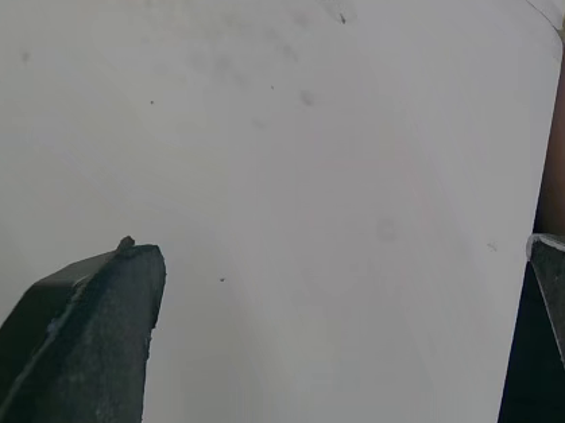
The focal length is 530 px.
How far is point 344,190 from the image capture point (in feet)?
0.65

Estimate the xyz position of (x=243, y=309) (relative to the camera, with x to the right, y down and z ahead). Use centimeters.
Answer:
(-1.1, 2.9, 15.7)

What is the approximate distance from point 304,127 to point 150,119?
5.8cm

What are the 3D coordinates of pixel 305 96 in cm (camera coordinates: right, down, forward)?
(0.9, -4.4, 20.3)

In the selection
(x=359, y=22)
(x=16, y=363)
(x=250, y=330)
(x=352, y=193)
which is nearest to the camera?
(x=16, y=363)

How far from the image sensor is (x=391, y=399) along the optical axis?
0.17 meters

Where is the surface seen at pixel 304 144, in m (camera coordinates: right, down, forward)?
(0.008, -0.025, 0.195)

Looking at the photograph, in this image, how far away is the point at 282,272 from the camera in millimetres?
170

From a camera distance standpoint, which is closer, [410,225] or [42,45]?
[42,45]

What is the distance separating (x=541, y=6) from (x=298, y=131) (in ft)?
0.77

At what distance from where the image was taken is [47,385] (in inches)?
2.37

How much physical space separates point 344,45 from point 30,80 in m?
0.12

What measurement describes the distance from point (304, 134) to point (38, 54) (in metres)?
0.09

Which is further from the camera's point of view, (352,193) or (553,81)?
(553,81)

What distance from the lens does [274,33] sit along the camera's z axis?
205 mm

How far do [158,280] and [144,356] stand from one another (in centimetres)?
1.7

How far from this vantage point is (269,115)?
7.53 inches

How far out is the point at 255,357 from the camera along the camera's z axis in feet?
0.50

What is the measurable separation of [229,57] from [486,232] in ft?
0.43

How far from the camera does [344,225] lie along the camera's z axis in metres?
0.19

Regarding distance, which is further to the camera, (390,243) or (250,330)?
(390,243)

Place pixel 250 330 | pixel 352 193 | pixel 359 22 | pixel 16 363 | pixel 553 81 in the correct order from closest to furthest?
pixel 16 363 < pixel 250 330 < pixel 352 193 < pixel 359 22 < pixel 553 81

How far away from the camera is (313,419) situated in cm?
15.6
